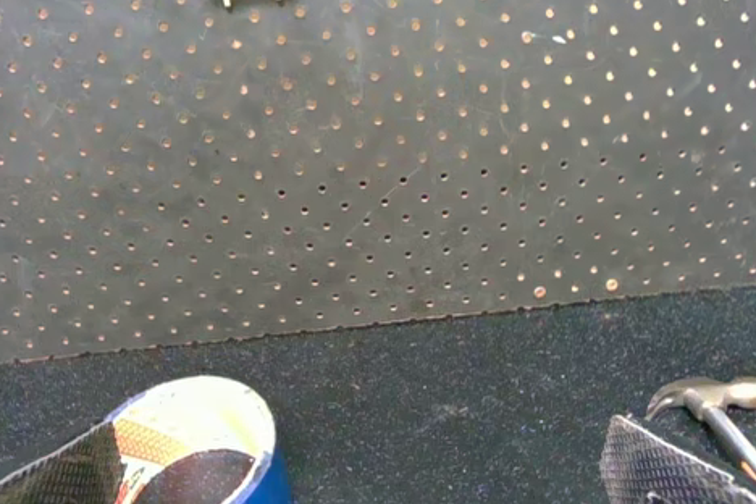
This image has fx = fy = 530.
Right now, the hammer at (714, 404) is 25.5 centimetres from the gripper tips.
To land the fingertips on the tape at (197, 462), translate the gripper 9.2 centimetres to the left, 15.8 centimetres down and 12.6 centimetres forward.
